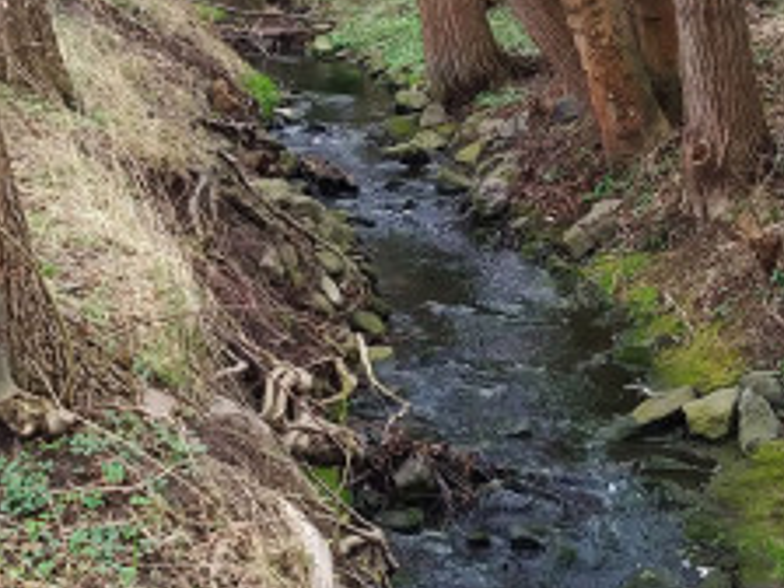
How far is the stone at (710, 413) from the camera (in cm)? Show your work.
Opposite edges: (682, 410), (737, 410)
Physical size ≈ 28.9 cm
Size in the image = 737 - 682 = 55 px
Focal length ≈ 1300 px
Depth = focal length · physical size / size in the image = 1300 · 28.9 / 55 = 683.1 cm
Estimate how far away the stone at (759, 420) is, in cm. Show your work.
Opposite edges: (752, 388), (752, 451)
Physical size ≈ 32.1 cm
Size in the image = 451 - 388 = 63 px
Depth = focal length · physical size / size in the image = 1300 · 32.1 / 63 = 662.4 cm
